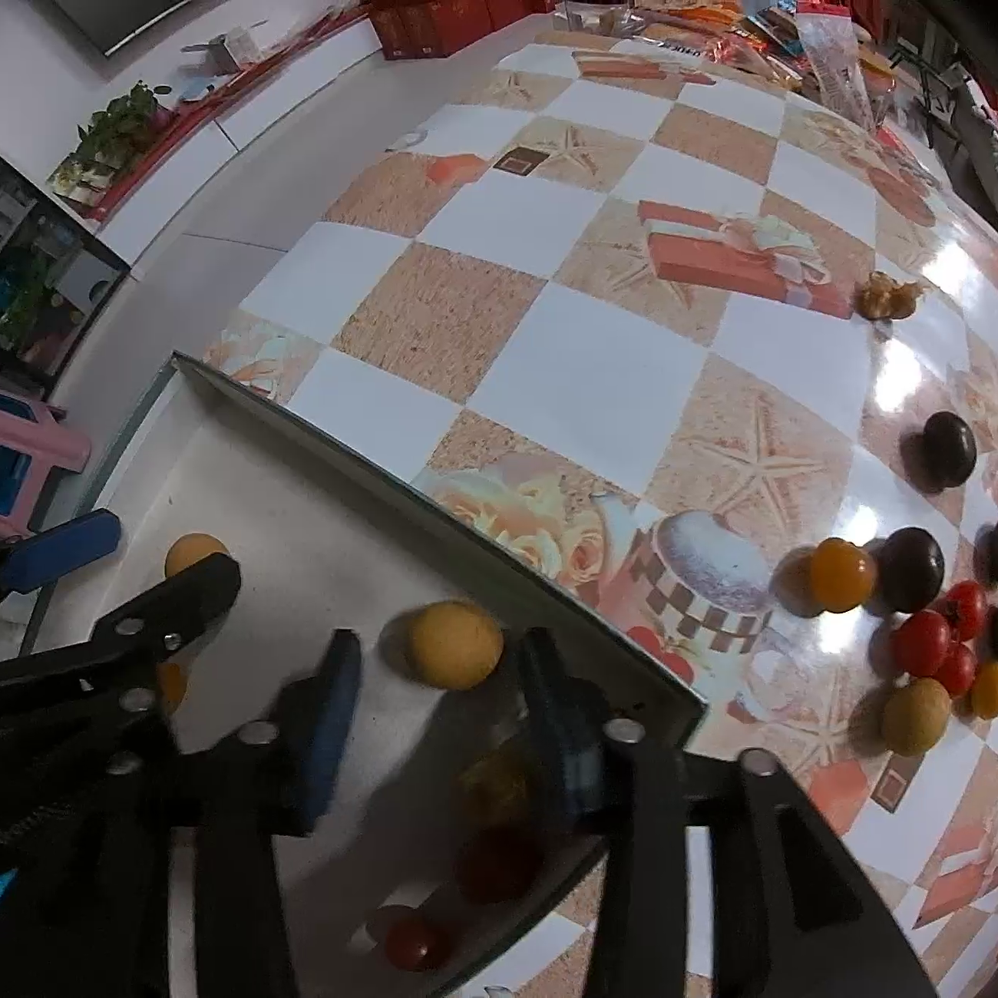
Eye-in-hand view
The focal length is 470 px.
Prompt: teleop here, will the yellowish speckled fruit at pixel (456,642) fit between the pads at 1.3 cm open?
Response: No.

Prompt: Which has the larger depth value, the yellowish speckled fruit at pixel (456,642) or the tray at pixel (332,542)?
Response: The tray.

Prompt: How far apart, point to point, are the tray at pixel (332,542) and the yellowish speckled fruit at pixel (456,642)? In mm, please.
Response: Around 60 mm.

